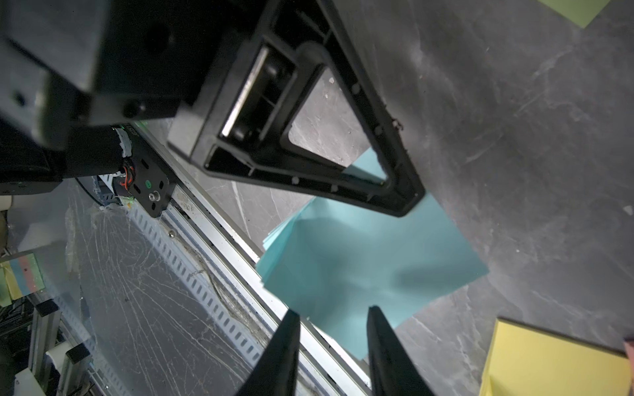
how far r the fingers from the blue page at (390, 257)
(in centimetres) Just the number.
3.7
